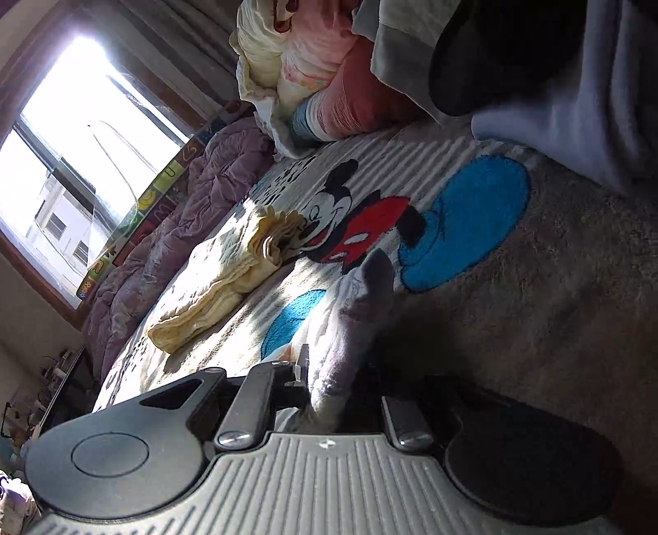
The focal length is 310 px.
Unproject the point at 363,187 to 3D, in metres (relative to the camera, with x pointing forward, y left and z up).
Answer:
(0.308, -0.040, 0.095)

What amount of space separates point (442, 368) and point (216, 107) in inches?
67.28

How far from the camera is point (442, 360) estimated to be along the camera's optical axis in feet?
0.363

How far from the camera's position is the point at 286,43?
39.6 centimetres

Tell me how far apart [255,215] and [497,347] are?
1.022 ft

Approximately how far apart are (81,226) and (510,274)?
2.051m

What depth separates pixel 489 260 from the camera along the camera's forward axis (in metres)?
0.125

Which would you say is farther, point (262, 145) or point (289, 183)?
point (262, 145)

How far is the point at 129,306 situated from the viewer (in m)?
1.247

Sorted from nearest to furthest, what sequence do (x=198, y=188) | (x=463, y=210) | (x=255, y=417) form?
(x=255, y=417) < (x=463, y=210) < (x=198, y=188)

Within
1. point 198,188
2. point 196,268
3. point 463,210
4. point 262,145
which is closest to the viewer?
point 463,210

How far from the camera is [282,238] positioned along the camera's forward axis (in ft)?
1.111

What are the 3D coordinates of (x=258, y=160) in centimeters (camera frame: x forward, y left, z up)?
(117.1, 27.3, 48.1)

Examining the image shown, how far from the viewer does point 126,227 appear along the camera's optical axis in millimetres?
1429

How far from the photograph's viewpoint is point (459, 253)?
0.143m

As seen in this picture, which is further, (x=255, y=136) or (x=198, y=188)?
(x=198, y=188)

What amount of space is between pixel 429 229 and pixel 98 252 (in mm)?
1874

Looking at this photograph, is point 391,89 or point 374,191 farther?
point 391,89

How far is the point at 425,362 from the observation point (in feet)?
0.382

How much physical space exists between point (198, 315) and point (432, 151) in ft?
1.063

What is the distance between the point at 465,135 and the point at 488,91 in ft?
0.366

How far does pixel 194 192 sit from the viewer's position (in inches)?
53.72

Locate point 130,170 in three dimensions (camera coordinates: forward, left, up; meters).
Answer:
(1.356, 1.063, 0.587)
